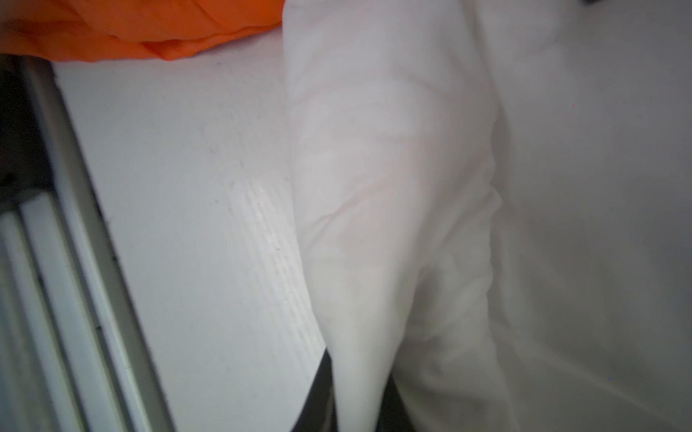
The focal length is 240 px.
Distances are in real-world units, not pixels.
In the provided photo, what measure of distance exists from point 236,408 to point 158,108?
17.3cm

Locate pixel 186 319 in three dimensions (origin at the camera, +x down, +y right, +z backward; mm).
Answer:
(59, -96, -145)

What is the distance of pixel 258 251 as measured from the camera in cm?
14.0

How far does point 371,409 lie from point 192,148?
154 mm

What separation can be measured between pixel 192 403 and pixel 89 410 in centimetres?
6.7

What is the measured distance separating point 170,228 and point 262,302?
7.1 cm

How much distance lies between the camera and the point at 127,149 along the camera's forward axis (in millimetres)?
150

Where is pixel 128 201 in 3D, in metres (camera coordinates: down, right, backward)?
(-0.008, -0.135, -0.150)

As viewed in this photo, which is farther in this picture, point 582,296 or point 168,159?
point 168,159

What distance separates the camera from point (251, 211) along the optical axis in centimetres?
14.1

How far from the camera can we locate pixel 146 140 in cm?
14.9

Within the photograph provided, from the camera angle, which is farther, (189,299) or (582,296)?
(189,299)

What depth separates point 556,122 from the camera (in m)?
0.126

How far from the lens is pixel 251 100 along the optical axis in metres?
0.140

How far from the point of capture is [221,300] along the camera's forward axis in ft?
0.467

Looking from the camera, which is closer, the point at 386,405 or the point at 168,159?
the point at 386,405

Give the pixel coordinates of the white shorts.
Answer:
[375, 225]

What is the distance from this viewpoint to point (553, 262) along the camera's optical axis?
0.125m
